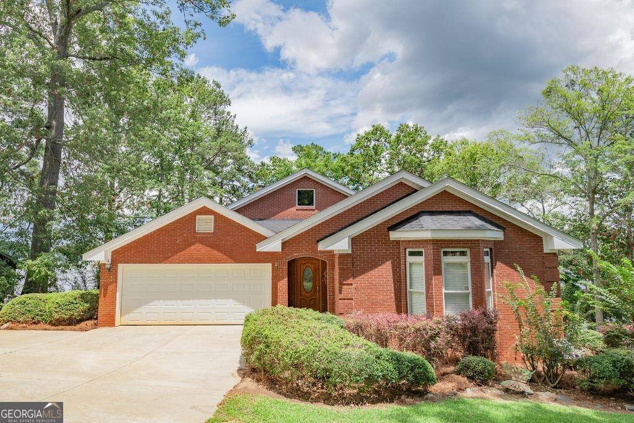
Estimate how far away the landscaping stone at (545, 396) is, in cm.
665.6
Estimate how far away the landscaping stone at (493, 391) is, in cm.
680.9
